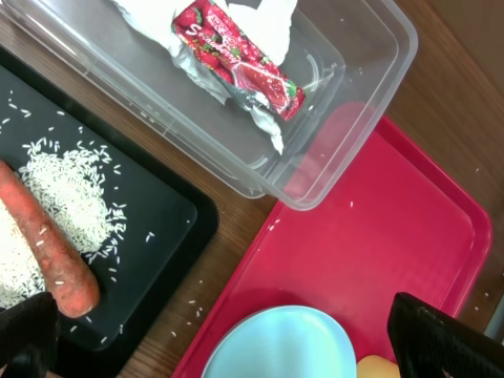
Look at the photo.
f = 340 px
Prompt: Are my fingertips within 64cm of the pale blue plate at 290,342?
Response: yes

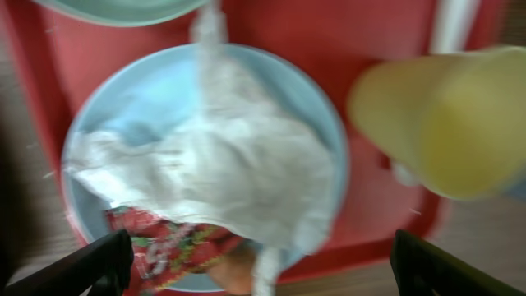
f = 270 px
Prompt: Are my fingertips within 4cm of the white napkin at 236,173?
Response: no

